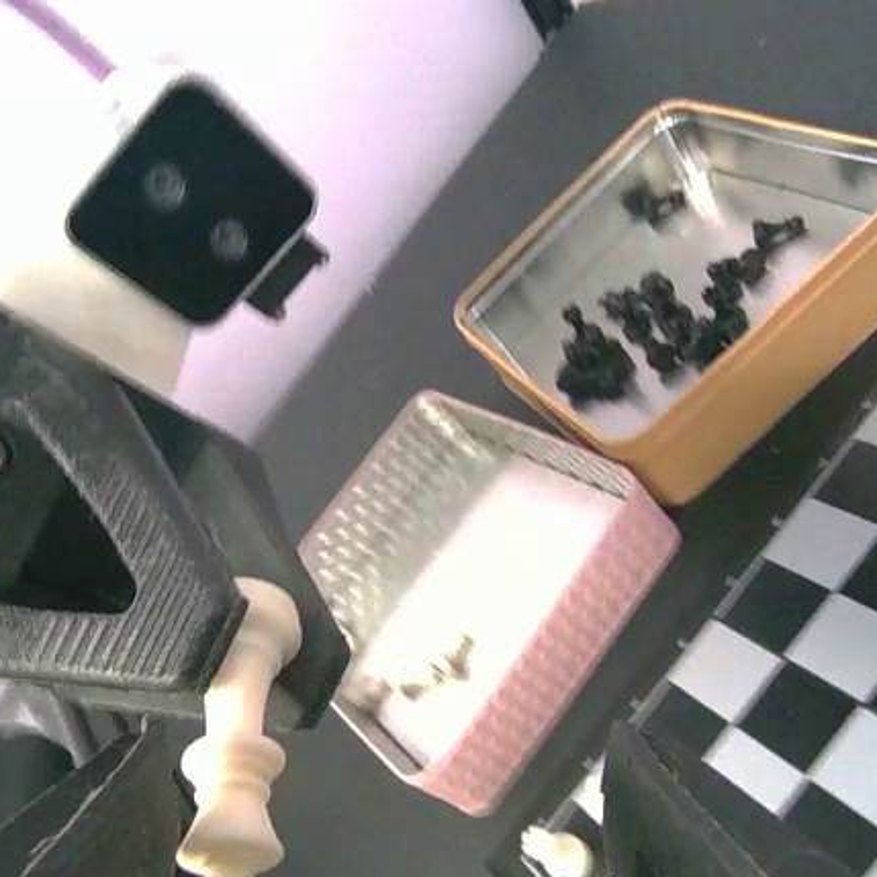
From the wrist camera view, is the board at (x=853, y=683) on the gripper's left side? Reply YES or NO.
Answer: NO
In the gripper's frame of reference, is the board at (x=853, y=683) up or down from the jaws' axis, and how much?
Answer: down by 11.4 cm
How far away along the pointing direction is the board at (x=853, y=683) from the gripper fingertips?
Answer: approximately 15.7 cm
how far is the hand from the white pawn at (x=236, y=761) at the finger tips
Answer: approximately 1.8 cm
